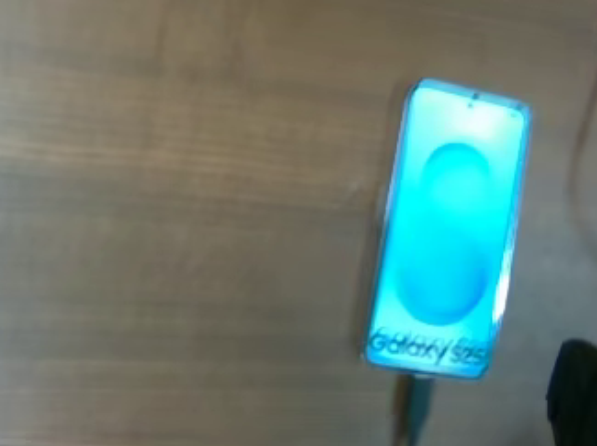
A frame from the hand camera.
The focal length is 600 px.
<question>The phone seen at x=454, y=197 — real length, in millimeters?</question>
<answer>148</answer>
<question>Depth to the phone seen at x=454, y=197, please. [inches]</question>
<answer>12.2</answer>
